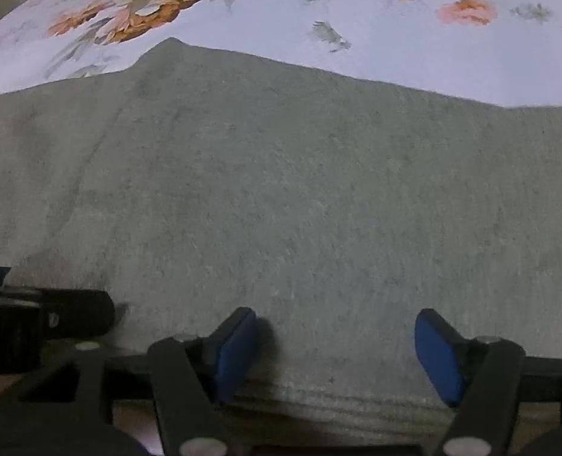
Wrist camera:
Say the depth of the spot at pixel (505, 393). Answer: The camera is 69 mm from the spot at pixel (505, 393).
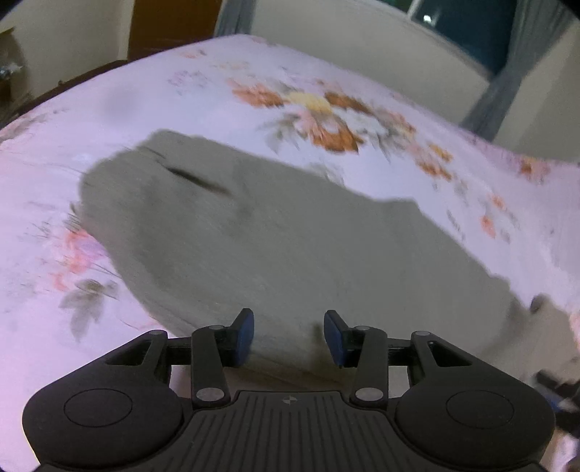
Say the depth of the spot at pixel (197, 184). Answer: The camera is 216 mm from the spot at pixel (197, 184).
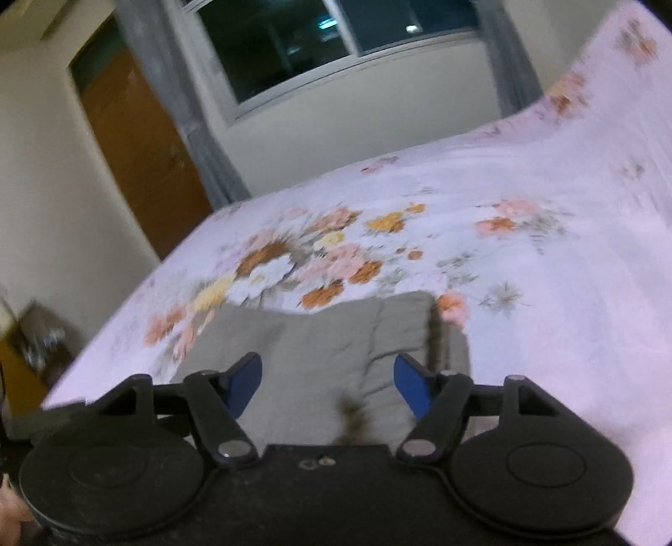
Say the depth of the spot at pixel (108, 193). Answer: The camera is 2043 mm from the spot at pixel (108, 193).
